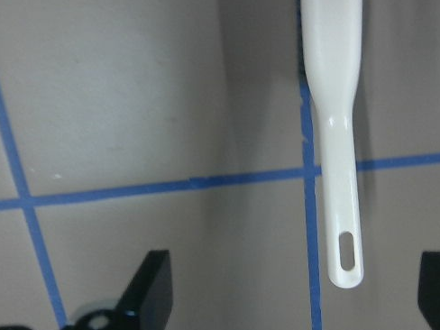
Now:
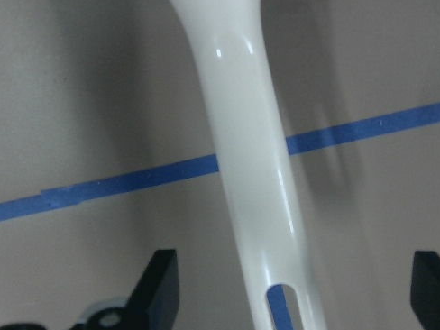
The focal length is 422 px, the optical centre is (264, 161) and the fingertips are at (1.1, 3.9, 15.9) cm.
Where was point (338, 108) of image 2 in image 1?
[368, 151]
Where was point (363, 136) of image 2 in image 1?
[380, 168]
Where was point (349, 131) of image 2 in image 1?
[372, 164]
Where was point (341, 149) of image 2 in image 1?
[366, 174]
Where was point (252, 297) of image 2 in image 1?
[329, 237]
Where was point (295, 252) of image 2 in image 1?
[354, 218]
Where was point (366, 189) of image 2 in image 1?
[377, 200]
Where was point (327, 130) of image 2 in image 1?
[360, 162]
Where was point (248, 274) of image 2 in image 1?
[330, 224]
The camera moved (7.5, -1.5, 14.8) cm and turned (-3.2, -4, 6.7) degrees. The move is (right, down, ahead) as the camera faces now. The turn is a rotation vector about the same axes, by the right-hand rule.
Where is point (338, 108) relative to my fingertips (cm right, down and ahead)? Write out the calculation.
Match in image 1: (368, 151)
Lens distortion: small
With the camera's turn undone = (368, 151) rotated by (3.2, 4, -6.7) degrees = (397, 113)
Parallax in x = 397 - 338 = 59 px
Pixels from centre = 397 - 264 = 133 px
Depth = (focal length * move right - pixels from centre * move ahead) / parallax = (422 * 7.5 - 133 * 14.8) / 59 = (3165 - 1968.4) / 59 = 1196.6 / 59 = 20.3 cm
Right of the camera = (x - centre x) * depth / focal length = (338 - 264) * 20.3 / 422 = 3.6 cm
Down from the camera = (y - centre y) * depth / focal length = (108 - 161) * 20.3 / 422 = -2.5 cm
From the fingertips = (right, down, depth) - fingertips = (3.6, -2.5, 20.3) - (1.1, 3.9, 15.9) = (2.5, -6.4, 4.4) cm
Would the fingertips close on that exact spot? no
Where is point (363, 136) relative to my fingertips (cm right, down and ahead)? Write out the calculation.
Match in image 1: (380, 168)
Lens distortion: small
With the camera's turn undone = (380, 168) rotated by (3.2, 4, -6.7) degrees = (411, 129)
Parallax in x = 411 - 363 = 48 px
Pixels from centre = 411 - 264 = 147 px
Depth = (focal length * move right - pixels from centre * move ahead) / parallax = (422 * 7.5 - 147 * 14.8) / 48 = (3165 - 2175.6) / 48 = 989.4 / 48 = 20.6 cm
Right of the camera = (x - centre x) * depth / focal length = (363 - 264) * 20.6 / 422 = 4.8 cm
Down from the camera = (y - centre y) * depth / focal length = (136 - 161) * 20.6 / 422 = -1.2 cm
From the fingertips = (right, down, depth) - fingertips = (4.8, -1.2, 20.6) - (1.1, 3.9, 15.9) = (3.7, -5.1, 4.7) cm
Would the fingertips close on that exact spot? no
